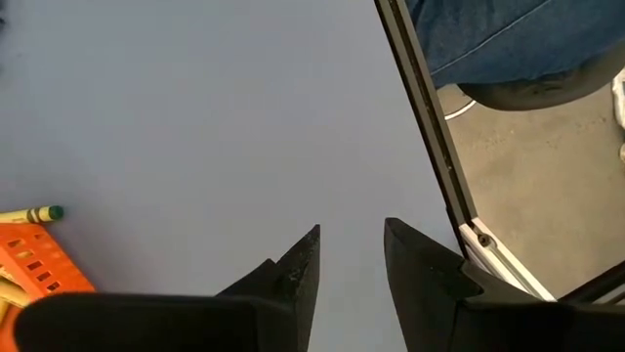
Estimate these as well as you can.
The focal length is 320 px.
### If I'm looking through this camera, how far away is the point at (240, 139) (inches)?
8.5 inches

### the point at (552, 33) further from lens than the point at (433, 285)
yes

### Does the camera see the point at (151, 114) from a shorter distance than the point at (390, 264)?
no

### Report the point-to-point distance between the point at (589, 150) and the point at (383, 241). [inches]
53.0 inches

### What's the depth to the point at (383, 241) (inches)?
9.6 inches

### The point at (589, 150) — depth (inches)?
45.9 inches

